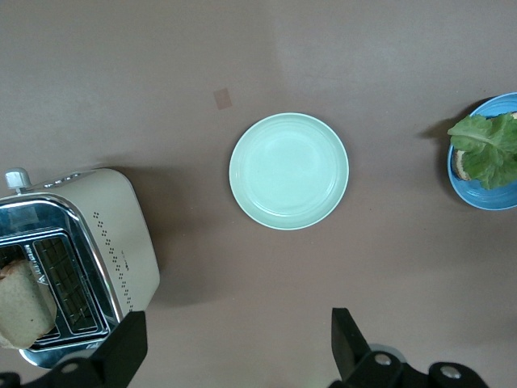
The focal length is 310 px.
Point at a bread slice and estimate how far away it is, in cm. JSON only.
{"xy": [27, 305], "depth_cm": 39.4}
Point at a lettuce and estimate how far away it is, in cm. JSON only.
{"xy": [487, 141], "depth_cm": 49.2}
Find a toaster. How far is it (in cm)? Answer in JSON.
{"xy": [76, 224], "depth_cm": 37.4}
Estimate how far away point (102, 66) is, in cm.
49.2
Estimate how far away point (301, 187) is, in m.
0.55
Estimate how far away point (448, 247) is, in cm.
59.1
